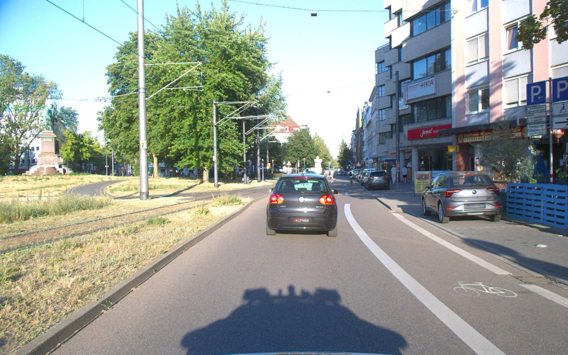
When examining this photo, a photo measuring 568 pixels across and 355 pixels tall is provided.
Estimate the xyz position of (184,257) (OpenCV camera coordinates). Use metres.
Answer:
(-1.83, 1.38, 8.38)

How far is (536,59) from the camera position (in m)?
25.0

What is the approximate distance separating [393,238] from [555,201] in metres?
4.47

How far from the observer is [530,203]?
13738 millimetres

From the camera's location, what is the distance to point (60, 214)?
16771mm

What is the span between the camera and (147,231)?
38.4 feet

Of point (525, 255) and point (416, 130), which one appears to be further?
point (416, 130)

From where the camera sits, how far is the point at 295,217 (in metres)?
10.8

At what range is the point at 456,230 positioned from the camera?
12279 mm

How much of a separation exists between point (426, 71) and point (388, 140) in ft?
74.7

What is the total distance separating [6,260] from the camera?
7.73 m

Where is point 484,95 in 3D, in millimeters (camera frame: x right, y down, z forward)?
(12924, -4979, 31471)

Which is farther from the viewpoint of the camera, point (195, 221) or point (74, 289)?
point (195, 221)

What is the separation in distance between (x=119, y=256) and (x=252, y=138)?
4865 centimetres

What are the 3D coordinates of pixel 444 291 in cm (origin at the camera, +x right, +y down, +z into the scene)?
(205, 147, 630)

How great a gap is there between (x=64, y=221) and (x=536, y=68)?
76.6 ft

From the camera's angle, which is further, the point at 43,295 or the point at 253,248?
the point at 253,248

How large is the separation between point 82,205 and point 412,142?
110ft

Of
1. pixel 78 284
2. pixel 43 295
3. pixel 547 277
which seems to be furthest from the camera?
pixel 547 277

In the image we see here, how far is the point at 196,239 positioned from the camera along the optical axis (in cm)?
1024

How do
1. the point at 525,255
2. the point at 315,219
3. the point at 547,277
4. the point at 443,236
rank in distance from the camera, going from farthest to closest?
the point at 443,236, the point at 315,219, the point at 525,255, the point at 547,277

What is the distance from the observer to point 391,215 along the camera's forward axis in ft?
54.1

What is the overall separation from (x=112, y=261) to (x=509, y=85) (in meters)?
25.4
